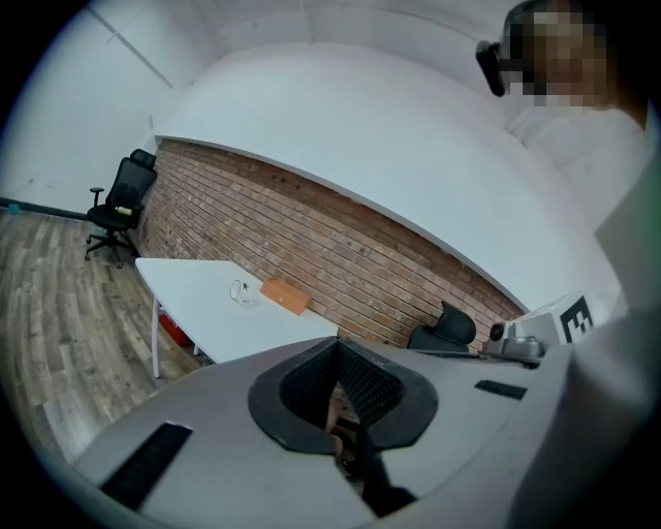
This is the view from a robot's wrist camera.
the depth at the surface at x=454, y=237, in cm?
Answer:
Seen from the camera, the surface at x=454, y=237 lies at a depth of 67 centimeters.
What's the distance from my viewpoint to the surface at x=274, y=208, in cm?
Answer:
Measured from the camera, the surface at x=274, y=208 is 89 centimeters away.
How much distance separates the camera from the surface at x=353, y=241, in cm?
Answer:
The surface at x=353, y=241 has a depth from the camera of 85 centimeters.
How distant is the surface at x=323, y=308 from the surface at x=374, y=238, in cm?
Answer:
The surface at x=374, y=238 and the surface at x=323, y=308 sit about 48 centimeters from each other.
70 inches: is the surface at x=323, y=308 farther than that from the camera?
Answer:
No.
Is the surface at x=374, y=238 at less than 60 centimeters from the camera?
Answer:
No.
